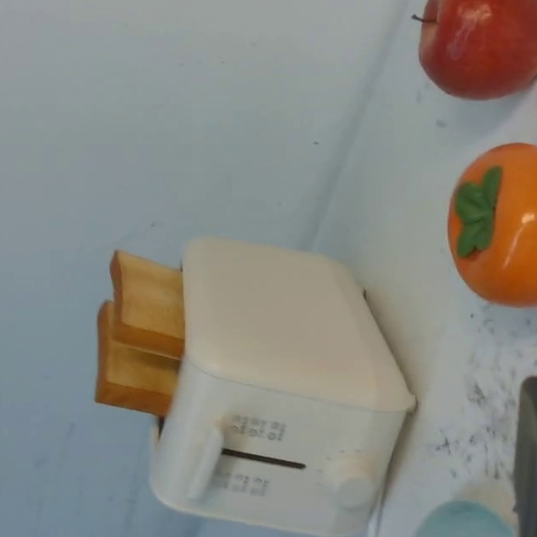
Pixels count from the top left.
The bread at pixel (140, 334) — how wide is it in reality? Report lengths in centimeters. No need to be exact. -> 5 cm.
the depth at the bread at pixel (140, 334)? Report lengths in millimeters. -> 519 mm.
